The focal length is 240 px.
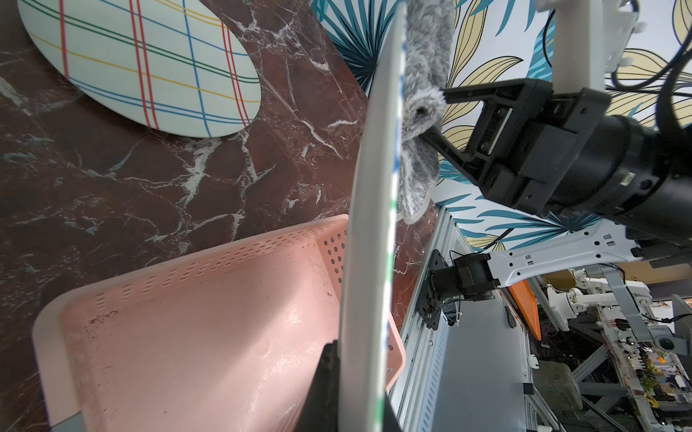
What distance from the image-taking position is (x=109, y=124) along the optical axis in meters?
0.265

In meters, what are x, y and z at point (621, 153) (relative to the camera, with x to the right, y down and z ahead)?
(0.163, -0.034, 0.143)

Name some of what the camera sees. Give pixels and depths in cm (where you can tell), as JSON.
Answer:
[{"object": "plaid plate", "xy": [143, 67], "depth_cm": 30.5}, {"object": "grey fluffy cloth", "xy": [418, 112]}, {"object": "basket", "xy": [188, 317], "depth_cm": 25.2}]

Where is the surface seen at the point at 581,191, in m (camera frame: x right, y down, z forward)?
(0.151, -0.014, 0.154)

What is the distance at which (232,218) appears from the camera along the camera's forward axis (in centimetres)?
32.2

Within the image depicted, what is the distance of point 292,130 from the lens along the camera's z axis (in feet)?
1.491

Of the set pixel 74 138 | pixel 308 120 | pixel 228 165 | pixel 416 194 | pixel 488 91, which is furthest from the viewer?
pixel 308 120

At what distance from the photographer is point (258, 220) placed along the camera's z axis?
1.135 feet

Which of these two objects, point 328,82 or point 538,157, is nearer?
point 538,157

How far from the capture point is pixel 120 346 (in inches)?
8.41

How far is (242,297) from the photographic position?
0.294m

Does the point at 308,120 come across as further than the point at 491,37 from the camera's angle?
No

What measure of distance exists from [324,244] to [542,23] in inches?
24.96

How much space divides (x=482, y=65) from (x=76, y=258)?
78.9 cm

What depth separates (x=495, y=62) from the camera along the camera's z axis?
0.582 metres

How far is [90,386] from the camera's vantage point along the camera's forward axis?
191 mm

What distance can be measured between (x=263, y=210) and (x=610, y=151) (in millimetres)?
351

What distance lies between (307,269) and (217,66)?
1.083ft
